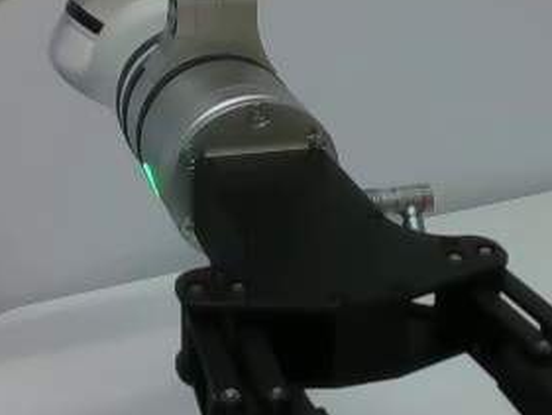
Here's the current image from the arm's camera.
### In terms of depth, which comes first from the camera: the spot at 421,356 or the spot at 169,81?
The nearer one is the spot at 421,356.

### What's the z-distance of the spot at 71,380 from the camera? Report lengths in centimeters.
The camera is 67.0 centimeters from the spot at 71,380.

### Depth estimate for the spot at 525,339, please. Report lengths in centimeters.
27.9 centimeters from the camera.

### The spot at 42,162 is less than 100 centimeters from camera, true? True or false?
true

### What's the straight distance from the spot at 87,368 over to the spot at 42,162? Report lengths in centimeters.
They're about 19.9 centimeters apart.

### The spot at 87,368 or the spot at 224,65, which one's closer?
It's the spot at 224,65.

